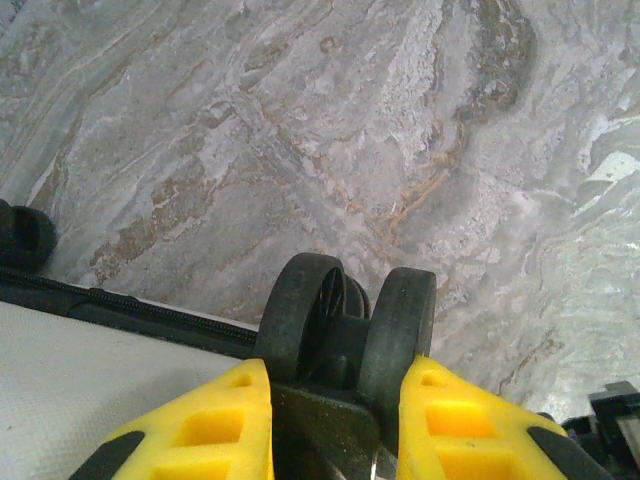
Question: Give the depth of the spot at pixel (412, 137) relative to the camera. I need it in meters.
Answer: Roughly 0.296m

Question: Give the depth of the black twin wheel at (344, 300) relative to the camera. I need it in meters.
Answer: Roughly 0.121m

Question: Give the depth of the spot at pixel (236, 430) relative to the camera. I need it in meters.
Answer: Roughly 0.067m

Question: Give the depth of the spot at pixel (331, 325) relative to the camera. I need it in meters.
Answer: Roughly 0.107m

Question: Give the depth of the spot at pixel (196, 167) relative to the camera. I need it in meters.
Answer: Roughly 0.310m

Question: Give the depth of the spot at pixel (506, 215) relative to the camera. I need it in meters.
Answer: Roughly 0.281m

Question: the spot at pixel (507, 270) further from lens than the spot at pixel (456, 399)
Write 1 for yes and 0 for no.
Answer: 1

